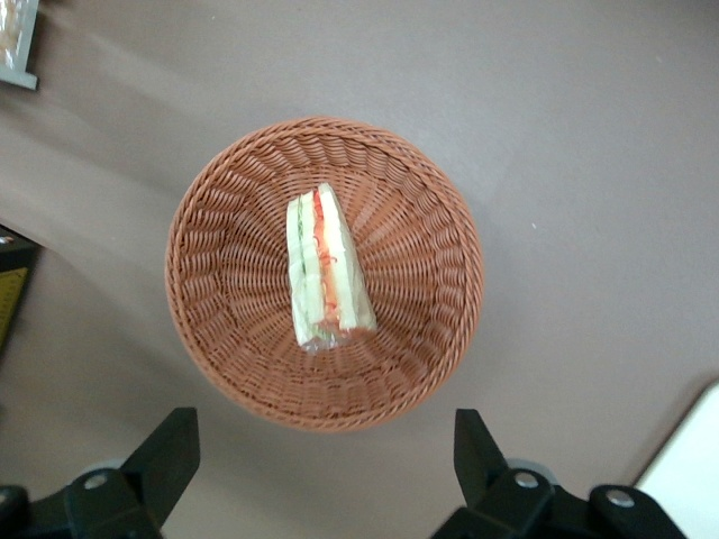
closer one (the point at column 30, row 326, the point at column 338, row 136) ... the point at column 338, row 136
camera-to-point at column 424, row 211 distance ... 41.3 cm
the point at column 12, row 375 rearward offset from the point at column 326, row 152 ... 9.8 cm
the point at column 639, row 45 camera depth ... 39.5 cm
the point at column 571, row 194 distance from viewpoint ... 42.3 cm
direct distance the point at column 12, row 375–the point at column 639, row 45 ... 73.8 cm
